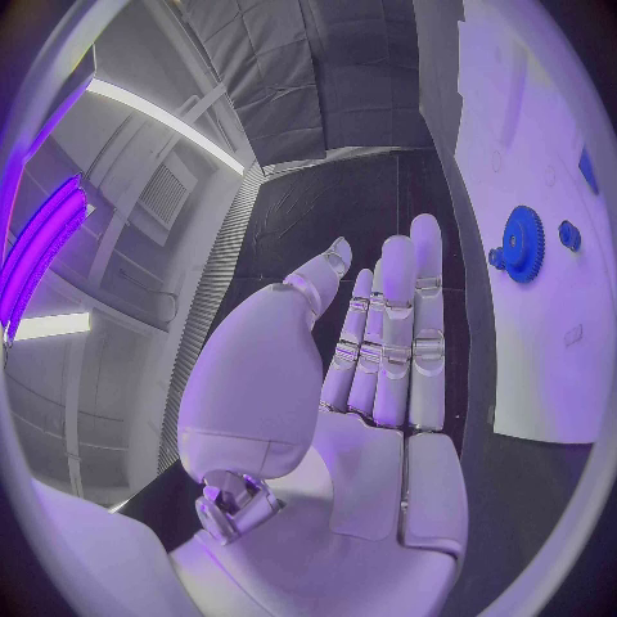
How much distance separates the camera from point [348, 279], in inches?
About 30.8 in from the camera.

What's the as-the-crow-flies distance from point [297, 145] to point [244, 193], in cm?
About 74.4 cm, straight-line.

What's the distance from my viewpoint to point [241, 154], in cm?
Somewhere near 202.1 cm.

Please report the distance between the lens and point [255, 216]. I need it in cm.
That's 130.9 cm.

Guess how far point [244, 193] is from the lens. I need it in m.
1.573 m.

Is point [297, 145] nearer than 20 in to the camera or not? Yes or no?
no

